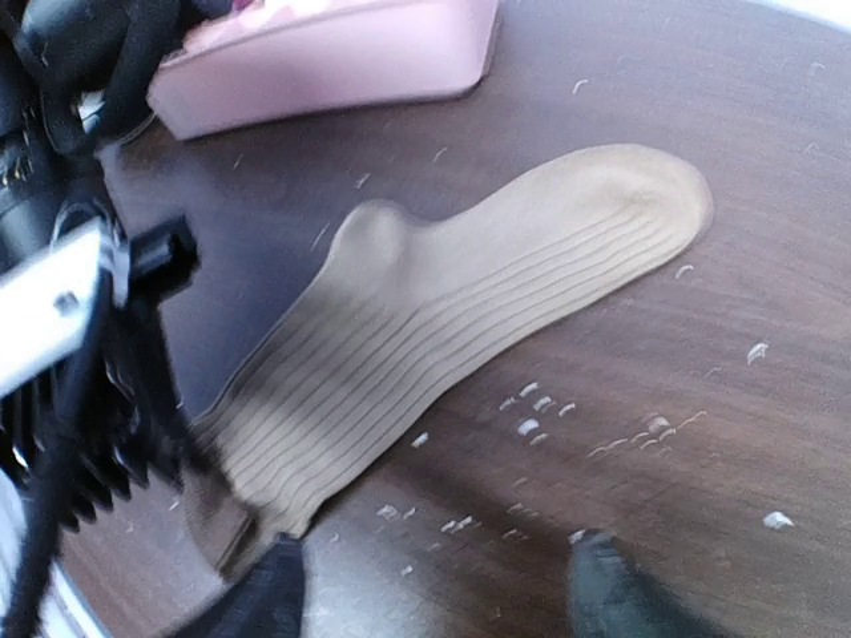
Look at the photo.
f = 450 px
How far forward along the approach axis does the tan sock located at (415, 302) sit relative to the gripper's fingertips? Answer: 125 millimetres
